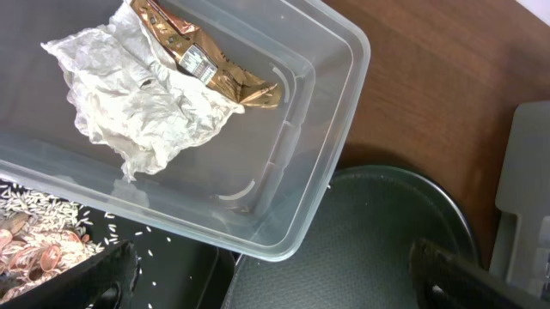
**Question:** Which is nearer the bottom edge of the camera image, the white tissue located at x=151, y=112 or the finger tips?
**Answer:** the finger tips

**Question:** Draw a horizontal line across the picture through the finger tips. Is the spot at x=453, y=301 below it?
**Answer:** yes

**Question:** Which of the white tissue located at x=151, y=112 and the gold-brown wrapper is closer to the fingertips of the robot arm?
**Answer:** the white tissue

